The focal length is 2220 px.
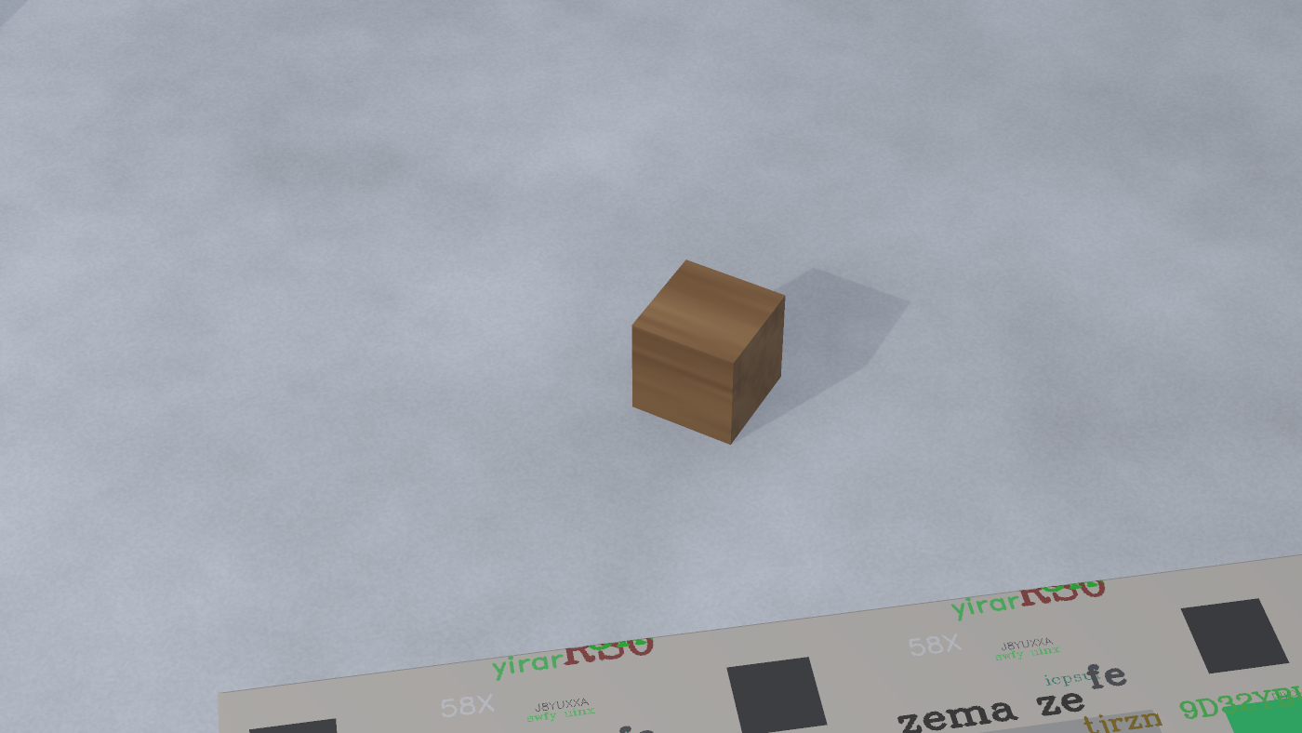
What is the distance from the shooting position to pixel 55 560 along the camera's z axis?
414 mm

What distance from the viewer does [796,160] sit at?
0.500m

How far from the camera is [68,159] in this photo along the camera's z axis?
0.501 metres

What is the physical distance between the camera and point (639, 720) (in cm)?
27.6

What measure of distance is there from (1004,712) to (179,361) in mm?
229

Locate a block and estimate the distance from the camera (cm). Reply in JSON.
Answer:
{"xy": [707, 351], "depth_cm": 42.2}

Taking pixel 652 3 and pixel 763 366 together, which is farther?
pixel 652 3

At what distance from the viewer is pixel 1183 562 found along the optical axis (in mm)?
413

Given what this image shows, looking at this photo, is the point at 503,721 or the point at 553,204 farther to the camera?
the point at 553,204

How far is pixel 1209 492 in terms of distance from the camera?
426mm

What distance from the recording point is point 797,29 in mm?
537

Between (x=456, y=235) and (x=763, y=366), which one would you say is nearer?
(x=763, y=366)

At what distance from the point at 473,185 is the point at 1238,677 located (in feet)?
0.835

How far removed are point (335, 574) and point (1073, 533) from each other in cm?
13.9

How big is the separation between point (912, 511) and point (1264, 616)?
138 mm

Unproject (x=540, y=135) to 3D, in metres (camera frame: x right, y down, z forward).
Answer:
(-0.025, -0.053, 0.507)

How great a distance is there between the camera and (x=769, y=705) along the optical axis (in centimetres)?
27.7

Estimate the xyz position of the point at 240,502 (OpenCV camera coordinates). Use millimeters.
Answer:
(-79, 26, 424)
